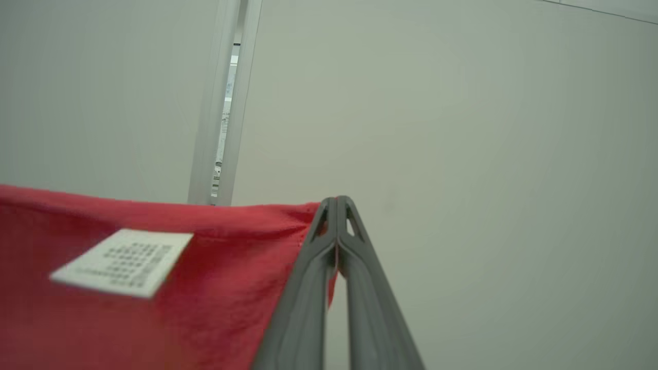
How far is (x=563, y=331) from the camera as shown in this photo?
483 millimetres

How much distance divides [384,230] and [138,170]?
0.50 m

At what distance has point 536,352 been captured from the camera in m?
0.48

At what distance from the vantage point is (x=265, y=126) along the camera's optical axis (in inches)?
20.18

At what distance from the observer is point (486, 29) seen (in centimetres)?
53.3

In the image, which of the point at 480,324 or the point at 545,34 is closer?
the point at 480,324

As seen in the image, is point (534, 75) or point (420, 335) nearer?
point (420, 335)

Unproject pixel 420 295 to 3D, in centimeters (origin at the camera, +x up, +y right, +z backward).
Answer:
(-21.5, 17.7, -48.6)

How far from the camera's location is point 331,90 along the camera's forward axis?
0.52m

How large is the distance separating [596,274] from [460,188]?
336mm

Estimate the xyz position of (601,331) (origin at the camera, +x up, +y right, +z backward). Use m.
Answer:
(-0.303, 0.559, -0.483)

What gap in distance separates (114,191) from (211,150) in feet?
0.69

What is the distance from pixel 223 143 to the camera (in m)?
0.52

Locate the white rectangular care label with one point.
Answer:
(121, 262)

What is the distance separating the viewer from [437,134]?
0.51 m

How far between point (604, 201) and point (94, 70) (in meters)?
1.10

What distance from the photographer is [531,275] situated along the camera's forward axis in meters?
0.49
